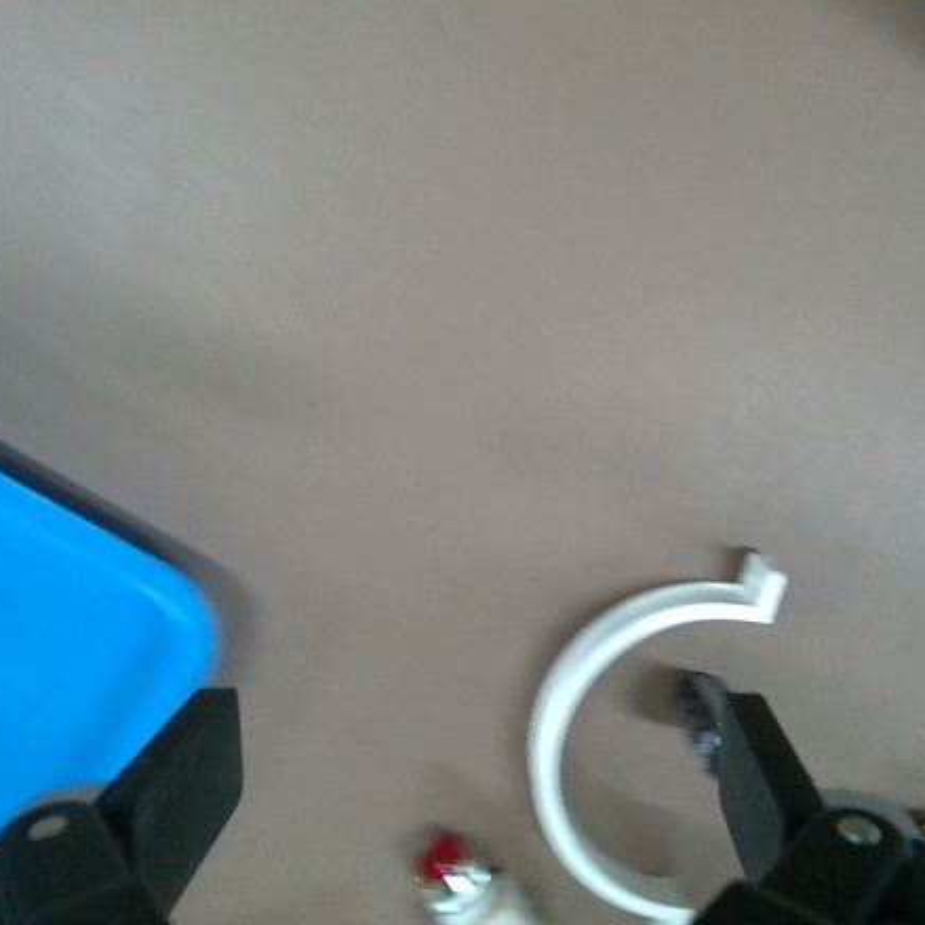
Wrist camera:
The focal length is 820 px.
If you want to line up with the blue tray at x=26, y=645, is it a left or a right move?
Left
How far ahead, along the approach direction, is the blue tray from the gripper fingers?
About 19 centimeters
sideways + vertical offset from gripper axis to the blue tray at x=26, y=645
21 centimeters left / 5 centimeters down
